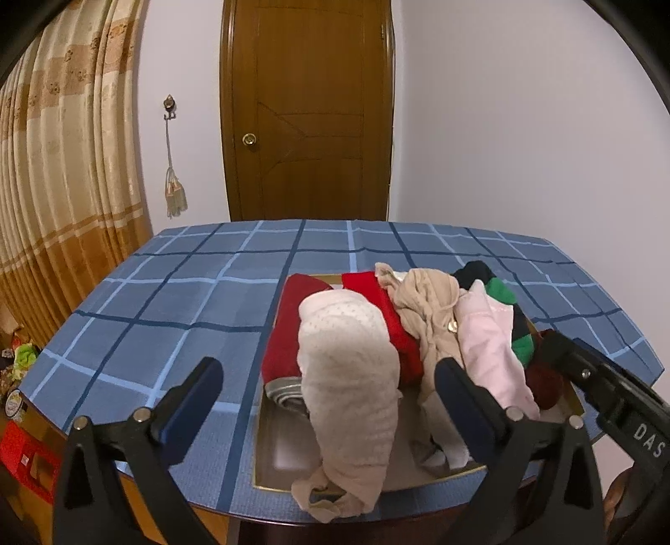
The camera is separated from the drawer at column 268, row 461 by 15.7 cm.
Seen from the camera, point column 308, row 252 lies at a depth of 45.7 cm.
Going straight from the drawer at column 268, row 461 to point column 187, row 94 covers 133.3 cm.
